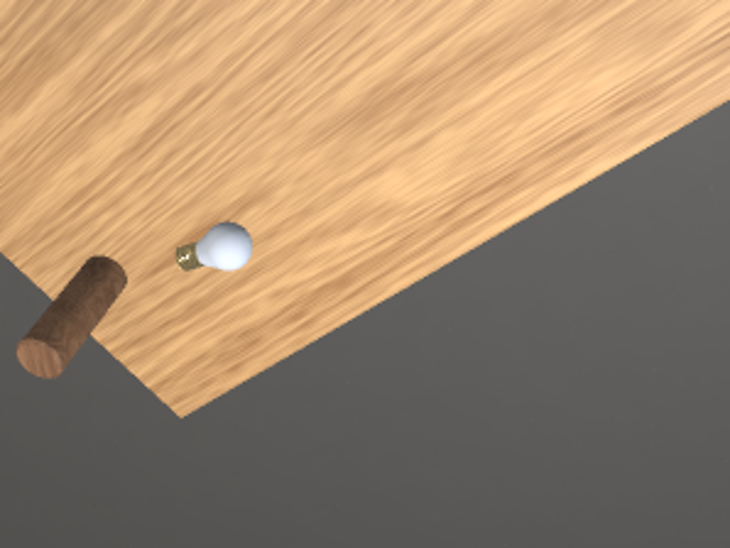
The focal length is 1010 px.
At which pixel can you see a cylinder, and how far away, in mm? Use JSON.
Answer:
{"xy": [72, 316], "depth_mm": 461}

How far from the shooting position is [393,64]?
0.41 m

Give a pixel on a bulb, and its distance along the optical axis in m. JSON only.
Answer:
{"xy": [216, 248], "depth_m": 0.452}

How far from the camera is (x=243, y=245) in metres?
0.46

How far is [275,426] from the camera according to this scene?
167.8cm

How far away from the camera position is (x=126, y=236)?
48.8 centimetres

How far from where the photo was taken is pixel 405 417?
5.225ft
